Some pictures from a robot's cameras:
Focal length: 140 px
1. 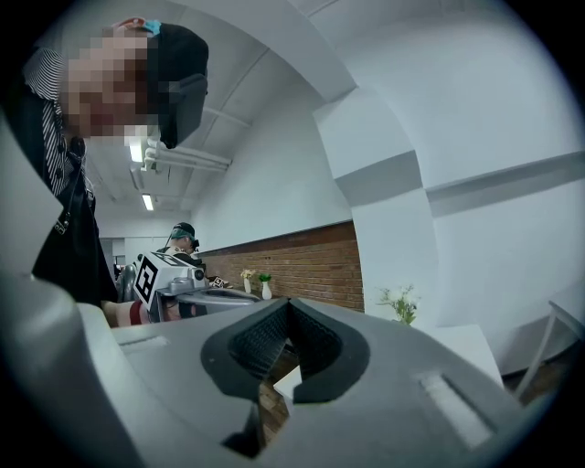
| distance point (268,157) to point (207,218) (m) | 2.18 |
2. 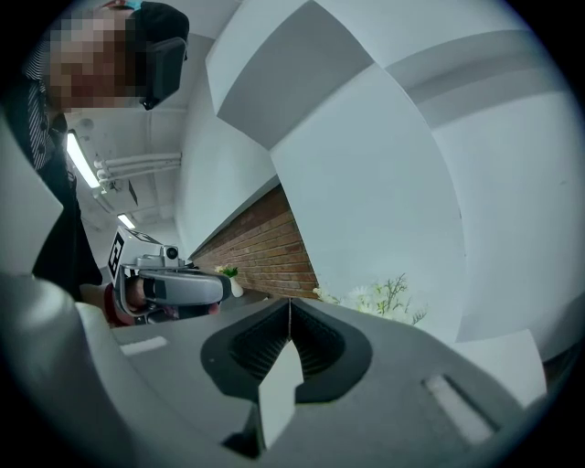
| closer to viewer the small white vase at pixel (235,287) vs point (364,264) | point (364,264) |
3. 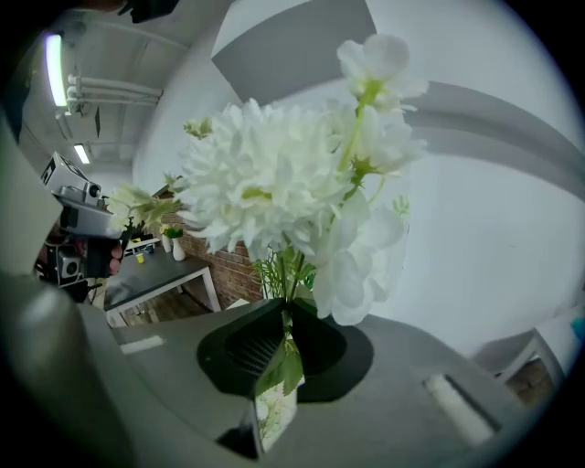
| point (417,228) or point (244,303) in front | point (417,228) |
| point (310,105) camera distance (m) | 0.26 |
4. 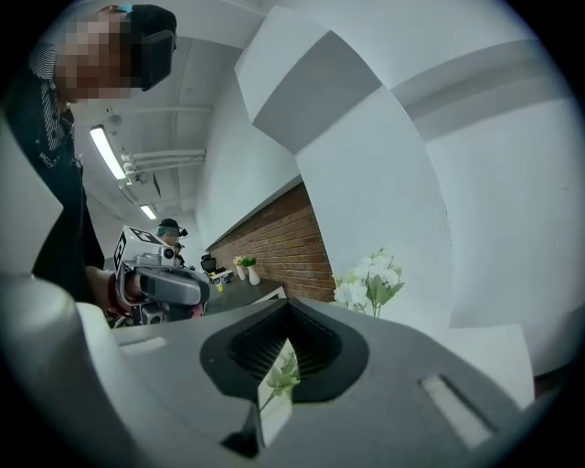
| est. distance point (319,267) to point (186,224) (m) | 5.30 |
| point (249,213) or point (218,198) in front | point (249,213) |
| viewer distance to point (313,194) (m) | 0.51 |
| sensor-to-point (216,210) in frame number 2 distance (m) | 1.00 |
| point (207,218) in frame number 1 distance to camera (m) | 2.78 |
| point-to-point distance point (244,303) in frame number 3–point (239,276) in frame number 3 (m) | 0.33 |
